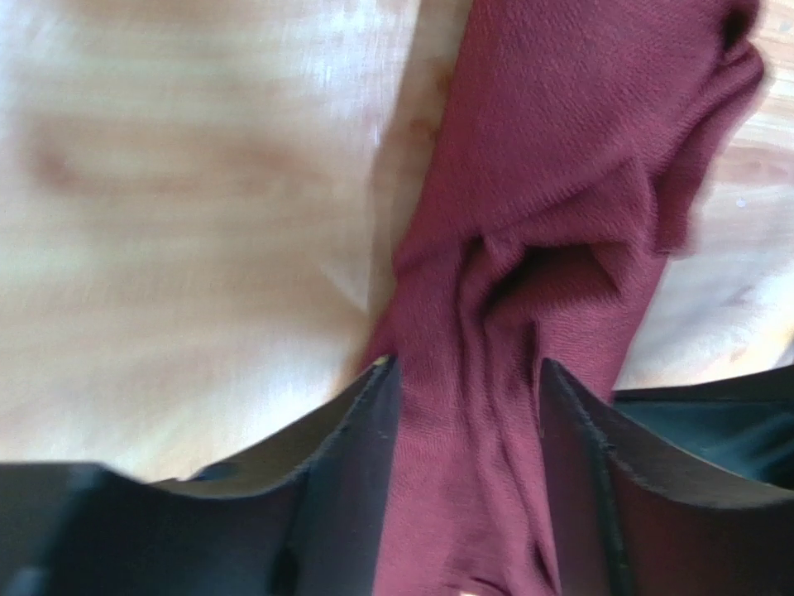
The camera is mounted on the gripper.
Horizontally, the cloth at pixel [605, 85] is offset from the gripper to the right.
